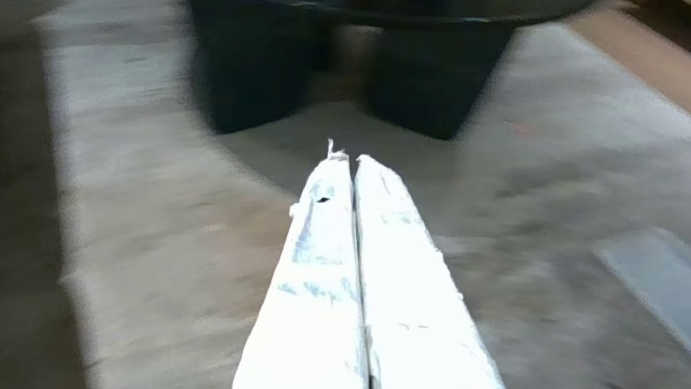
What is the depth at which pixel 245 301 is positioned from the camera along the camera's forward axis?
2.980 ft

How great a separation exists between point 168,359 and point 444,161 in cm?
72.6

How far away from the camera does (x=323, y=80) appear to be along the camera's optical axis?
1.424 m

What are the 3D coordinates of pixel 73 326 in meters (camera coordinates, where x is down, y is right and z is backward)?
(0.200, -0.411, -0.823)

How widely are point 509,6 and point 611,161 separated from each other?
68.7 cm

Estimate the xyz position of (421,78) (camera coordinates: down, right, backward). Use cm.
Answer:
(-24.4, 15.5, -123.4)

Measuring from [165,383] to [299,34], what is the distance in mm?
699

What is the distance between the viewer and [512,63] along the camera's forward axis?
64.90 inches

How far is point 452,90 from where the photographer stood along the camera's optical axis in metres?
1.232

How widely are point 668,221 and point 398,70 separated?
2.096 feet

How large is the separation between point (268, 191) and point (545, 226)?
1.806ft

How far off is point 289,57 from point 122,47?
0.531m

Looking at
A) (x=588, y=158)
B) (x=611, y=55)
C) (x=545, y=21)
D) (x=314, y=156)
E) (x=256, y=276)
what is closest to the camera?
(x=545, y=21)

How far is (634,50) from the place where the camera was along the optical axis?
1.852 m

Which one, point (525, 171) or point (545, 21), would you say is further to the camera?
point (525, 171)

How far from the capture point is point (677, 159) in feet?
4.661

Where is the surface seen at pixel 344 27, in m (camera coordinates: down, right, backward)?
(-0.462, -0.009, -1.605)

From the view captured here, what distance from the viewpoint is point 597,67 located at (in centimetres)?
171.8

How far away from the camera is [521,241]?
111.8 cm

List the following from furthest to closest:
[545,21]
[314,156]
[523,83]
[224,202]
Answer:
1. [523,83]
2. [314,156]
3. [224,202]
4. [545,21]

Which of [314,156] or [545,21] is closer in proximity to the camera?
[545,21]

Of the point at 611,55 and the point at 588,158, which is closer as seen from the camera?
the point at 588,158

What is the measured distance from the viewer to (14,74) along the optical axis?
126.4 centimetres
